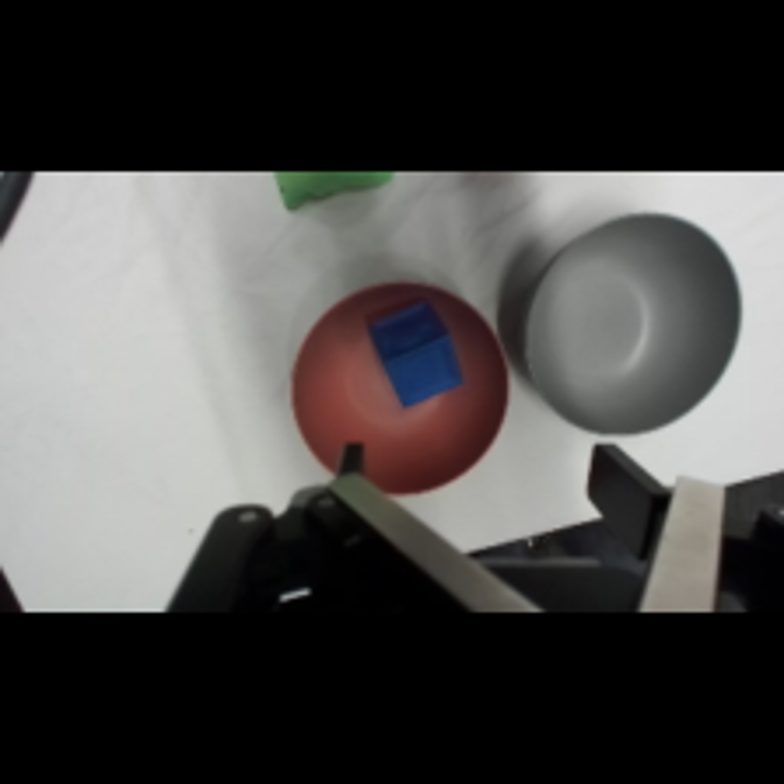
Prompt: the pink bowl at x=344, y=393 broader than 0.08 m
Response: Yes

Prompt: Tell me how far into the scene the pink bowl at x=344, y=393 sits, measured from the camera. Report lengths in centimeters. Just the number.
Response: 38.5

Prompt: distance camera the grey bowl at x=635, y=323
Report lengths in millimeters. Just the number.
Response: 387

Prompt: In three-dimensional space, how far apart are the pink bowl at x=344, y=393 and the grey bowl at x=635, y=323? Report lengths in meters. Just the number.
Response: 0.273

